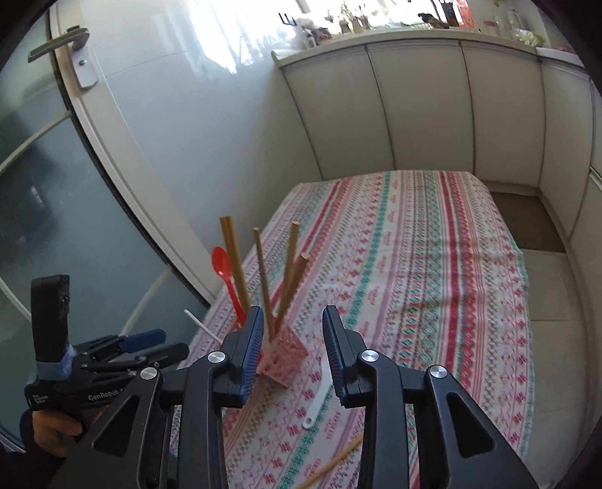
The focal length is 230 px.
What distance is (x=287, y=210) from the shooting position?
64.7 cm

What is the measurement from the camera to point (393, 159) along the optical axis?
0.949 meters

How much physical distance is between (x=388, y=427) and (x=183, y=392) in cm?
6.4

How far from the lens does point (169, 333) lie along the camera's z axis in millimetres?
408

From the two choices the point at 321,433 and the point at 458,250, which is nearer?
the point at 321,433

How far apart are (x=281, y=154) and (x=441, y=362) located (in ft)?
2.920

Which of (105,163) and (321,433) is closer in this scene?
(321,433)

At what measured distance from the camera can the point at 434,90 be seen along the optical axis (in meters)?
0.619

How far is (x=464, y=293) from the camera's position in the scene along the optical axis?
0.284 meters

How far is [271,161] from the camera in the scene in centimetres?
83.7

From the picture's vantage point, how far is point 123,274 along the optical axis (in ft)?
1.075

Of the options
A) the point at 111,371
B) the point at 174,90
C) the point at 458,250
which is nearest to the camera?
the point at 111,371

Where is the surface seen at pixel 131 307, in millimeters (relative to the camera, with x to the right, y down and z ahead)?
(-298, 98, 337)

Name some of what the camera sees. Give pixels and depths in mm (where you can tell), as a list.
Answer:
- basket (282,357): 274 mm
- loose chopstick (331,463)
- white spoon (316,403): 266 mm

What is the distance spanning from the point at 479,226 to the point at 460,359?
28.5 centimetres

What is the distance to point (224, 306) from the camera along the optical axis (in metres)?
0.455

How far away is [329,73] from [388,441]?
3.614ft

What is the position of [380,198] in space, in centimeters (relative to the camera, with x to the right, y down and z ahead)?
(21.7, -13.9, 54.1)
